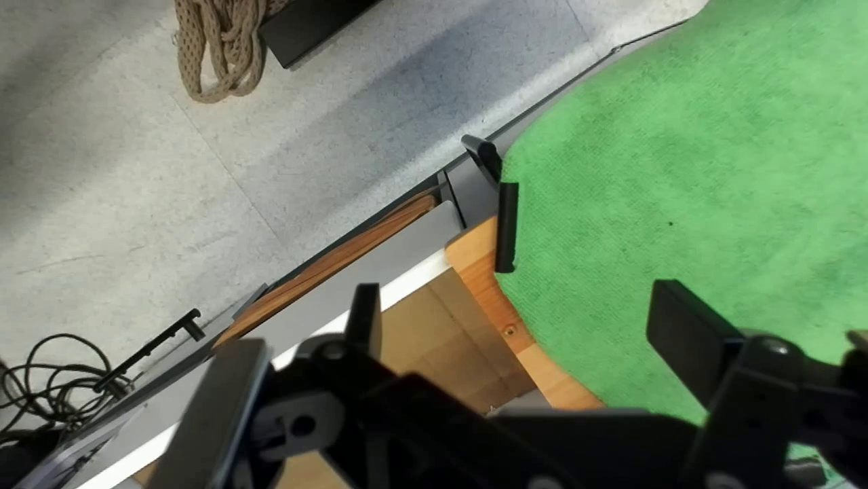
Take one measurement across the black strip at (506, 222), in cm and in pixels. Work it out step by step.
Actual span ≈ 4.5 cm
Edges: (504, 272), (508, 182)
Span in the image = sqrt((508 - 504)^2 + (272 - 182)^2) = 90 px
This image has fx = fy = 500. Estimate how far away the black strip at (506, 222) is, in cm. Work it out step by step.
Distance from the camera = focal length * actual span / span in the image = 500 * 4.5 / 90 = 25.0 cm
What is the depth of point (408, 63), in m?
0.775
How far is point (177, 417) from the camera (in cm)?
34.6
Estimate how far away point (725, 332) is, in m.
0.126
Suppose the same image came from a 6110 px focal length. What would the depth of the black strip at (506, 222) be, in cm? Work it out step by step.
Distance from the camera = focal length * actual span / span in the image = 6110 * 4.5 / 90 = 305.5 cm
